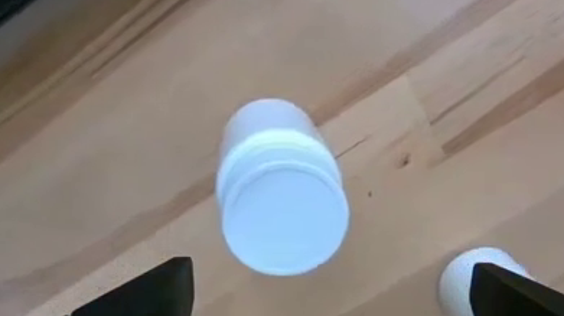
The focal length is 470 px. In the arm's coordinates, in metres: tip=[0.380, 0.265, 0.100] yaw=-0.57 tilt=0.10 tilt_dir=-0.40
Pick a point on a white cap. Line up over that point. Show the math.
White cap: at (283, 202)
Going straight down, the gripper lands at: (326, 246)
Gap right in the picture: about -0.011 m
Gap up in the picture: about 0.014 m
Picture right, in the arm's axes = (cos(yaw), sin(yaw)) = (cos(-0.57), sin(-0.57)) = (0.842, -0.540)
Picture up, in the arm's axes = (-sin(yaw), cos(yaw)) = (0.540, 0.842)
Move = gap right * picture right + gap up * picture up = -0.011 * (0.842, -0.540) + 0.014 * (0.540, 0.842) = (-0.002, 0.018) m
Target = tip + move = (0.380, 0.265) + (-0.002, 0.018) = (0.378, 0.283) m
Distance to move = sqrt((-0.002)^2 + 0.018^2) = 0.018 m
Lined up before moving (within 0.02 m)? 0.018 < 0.02, so yes
